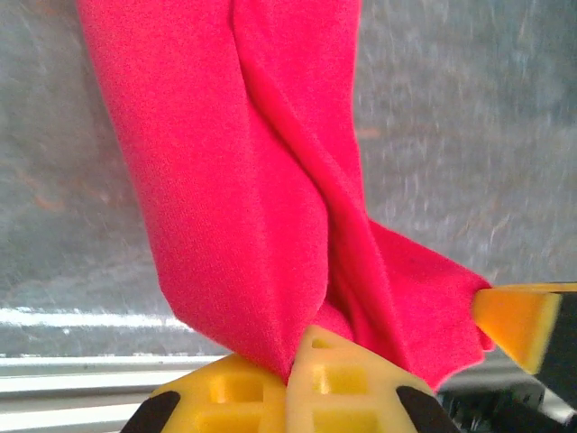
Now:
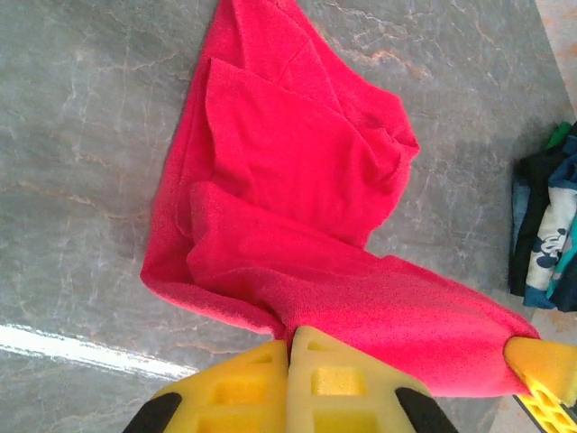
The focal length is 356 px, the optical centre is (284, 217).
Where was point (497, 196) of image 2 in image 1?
out of view
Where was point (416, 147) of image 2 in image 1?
out of view
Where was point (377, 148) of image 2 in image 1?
out of view
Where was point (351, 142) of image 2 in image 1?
out of view
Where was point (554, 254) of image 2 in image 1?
out of view
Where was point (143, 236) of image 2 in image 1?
[45, 35]
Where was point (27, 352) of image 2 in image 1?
out of view
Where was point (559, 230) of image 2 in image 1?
out of view
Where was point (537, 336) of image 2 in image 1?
moved
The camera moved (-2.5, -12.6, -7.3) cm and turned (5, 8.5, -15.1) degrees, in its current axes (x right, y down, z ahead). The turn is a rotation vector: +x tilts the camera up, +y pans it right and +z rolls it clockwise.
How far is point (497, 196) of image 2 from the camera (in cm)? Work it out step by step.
Same point in image 1: out of view, so can't triangulate
Depth by eye ~ 53.5 cm
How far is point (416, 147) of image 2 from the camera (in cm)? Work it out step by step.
Same point in image 1: out of view, so can't triangulate
Depth by eye ~ 37.6 cm
